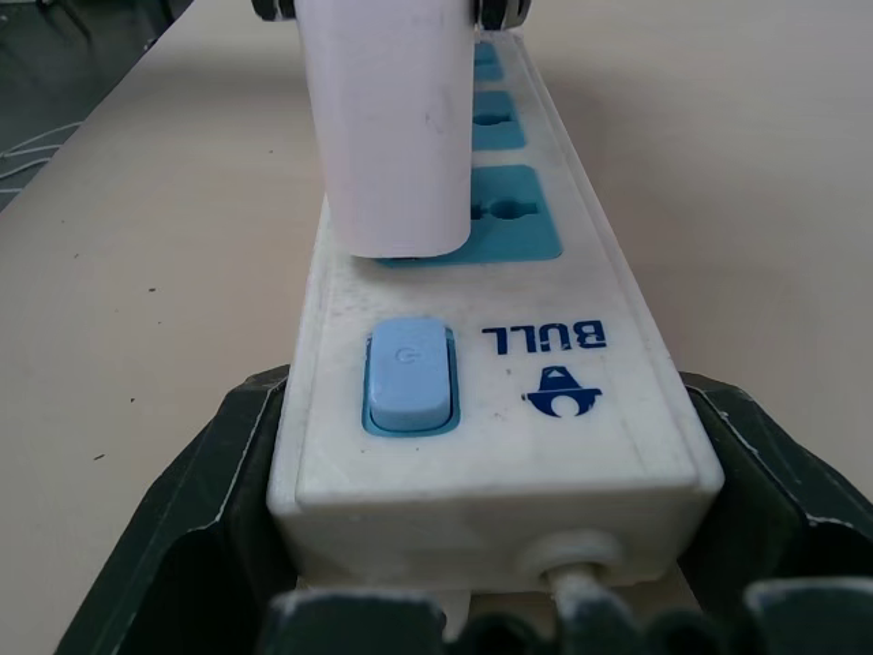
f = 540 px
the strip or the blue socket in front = the strip
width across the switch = 0.5 inches
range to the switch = 2.8 inches
